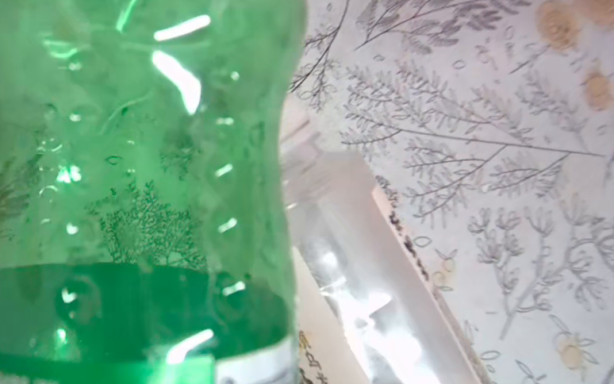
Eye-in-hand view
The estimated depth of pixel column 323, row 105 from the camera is 26.8 cm.
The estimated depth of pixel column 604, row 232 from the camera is 35.1 cm.
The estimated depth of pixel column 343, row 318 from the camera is 20.1 cm.
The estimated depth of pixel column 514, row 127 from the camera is 32.9 cm.
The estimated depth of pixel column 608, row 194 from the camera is 35.6 cm.
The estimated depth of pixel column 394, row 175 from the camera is 28.5 cm.
